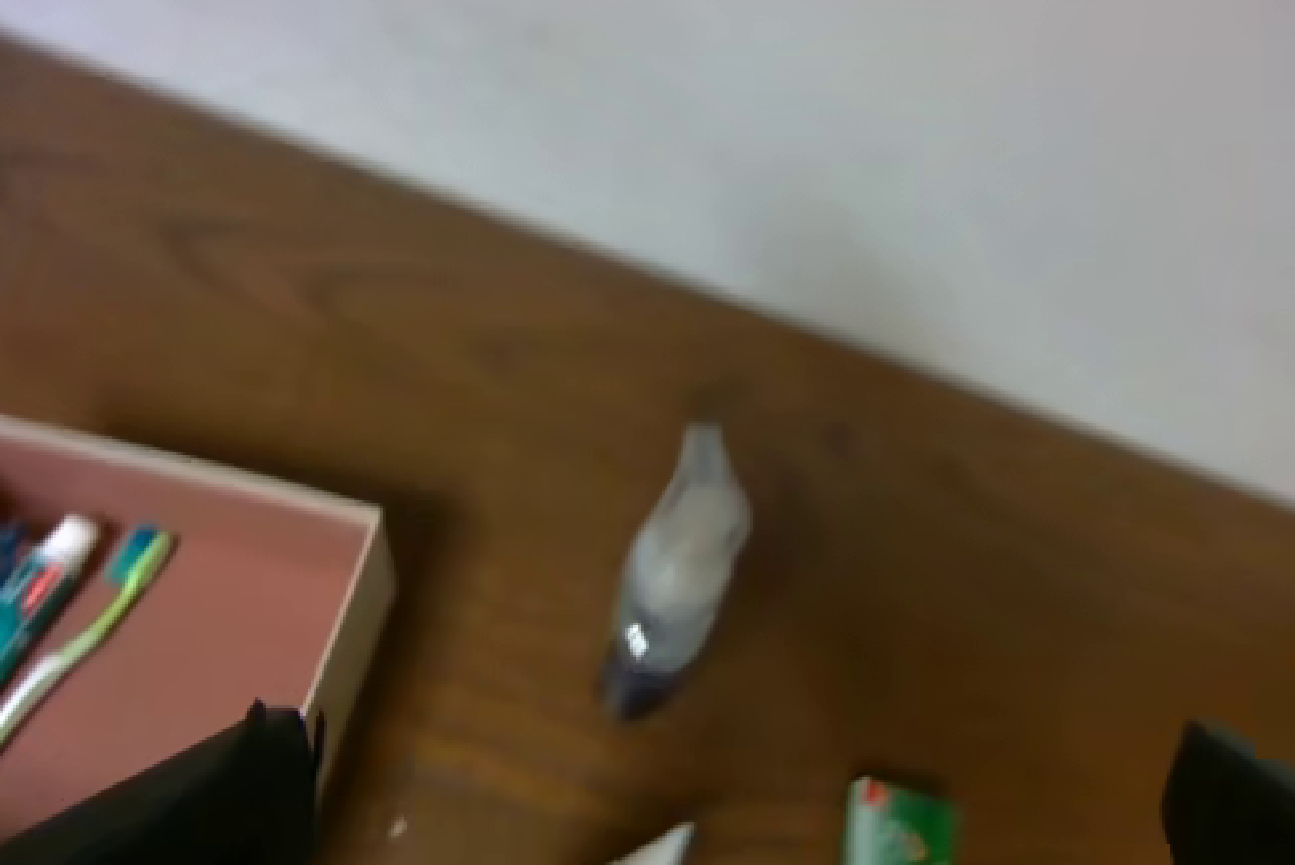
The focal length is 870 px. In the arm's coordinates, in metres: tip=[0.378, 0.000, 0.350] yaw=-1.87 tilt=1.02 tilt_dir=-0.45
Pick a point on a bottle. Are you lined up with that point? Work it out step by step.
Bottle: pixel (687, 541)
Where the gripper would land, going straight down: below the image
Error right in the image: about 0.025 m
Error up in the image: about 0.130 m
Image right, in the arm's axes = (cos(yaw), sin(yaw)) = (cos(-1.87), sin(-1.87)) = (-0.295, -0.956)
Image up, in the arm's axes = (-sin(yaw), cos(yaw)) = (0.956, -0.295)
Move = error right * image right + error up * image up = 0.025 * (-0.295, -0.956) + 0.130 * (0.956, -0.295) = (0.117, -0.062) m
Goal = tip + move = (0.378, 0.000) + (0.117, -0.062) = (0.495, -0.062) m
Distance to move = sqrt(0.117^2 + (-0.062)^2) = 0.132 m
Lined up (within 0.02 m)? 0.132 >= 0.02, so no
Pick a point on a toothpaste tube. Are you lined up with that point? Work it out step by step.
Toothpaste tube: pixel (900, 821)
Where the gripper would land, going straight down: below the image
Error right in the image: about 0.159 m
Error up in the image: about 0.062 m
Image right, in the arm's axes = (cos(yaw), sin(yaw)) = (cos(-1.87), sin(-1.87)) = (-0.295, -0.956)
Image up, in the arm's axes = (-sin(yaw), cos(yaw)) = (0.956, -0.295)
Move = error right * image right + error up * image up = 0.159 * (-0.295, -0.956) + 0.062 * (0.956, -0.295) = (0.012, -0.170) m
Goal = tip + move = (0.378, 0.000) + (0.012, -0.170) = (0.390, -0.170) m
Distance to move = sqrt(0.012^2 + (-0.170)^2) = 0.170 m
Lined up (within 0.02 m)? 0.170 >= 0.02, so no
